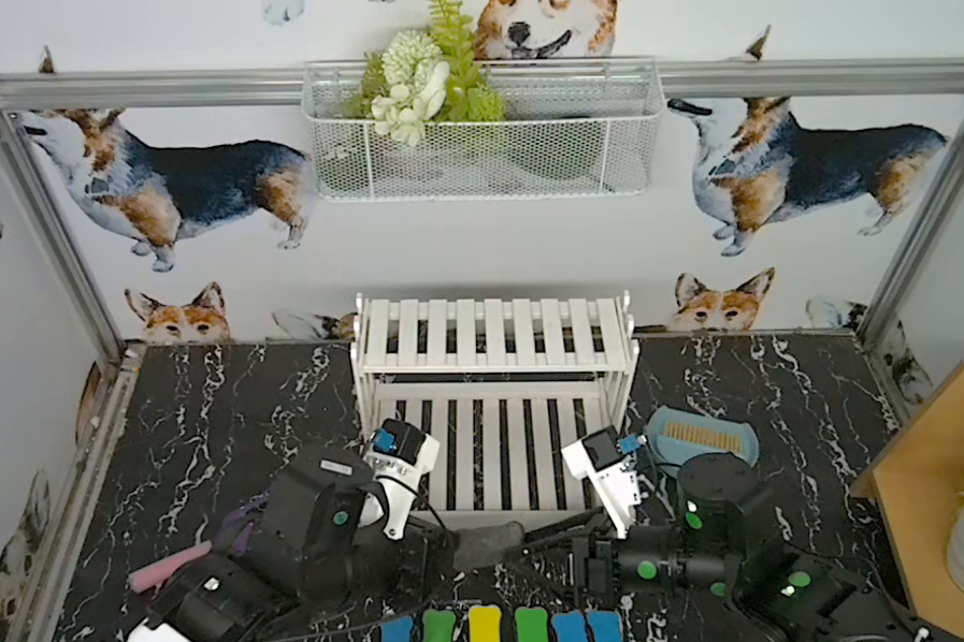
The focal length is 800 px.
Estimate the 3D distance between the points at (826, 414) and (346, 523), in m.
0.84
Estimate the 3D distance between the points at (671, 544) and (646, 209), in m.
0.61
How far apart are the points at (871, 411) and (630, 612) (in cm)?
50.0
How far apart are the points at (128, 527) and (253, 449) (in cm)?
18.8
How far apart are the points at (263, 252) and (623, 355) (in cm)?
57.0
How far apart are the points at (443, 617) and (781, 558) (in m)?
0.42
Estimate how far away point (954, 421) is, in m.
0.89
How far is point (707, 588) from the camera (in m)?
0.66
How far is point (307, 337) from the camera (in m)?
1.28
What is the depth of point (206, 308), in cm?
123.1
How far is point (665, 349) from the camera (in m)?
1.24
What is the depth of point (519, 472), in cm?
92.5
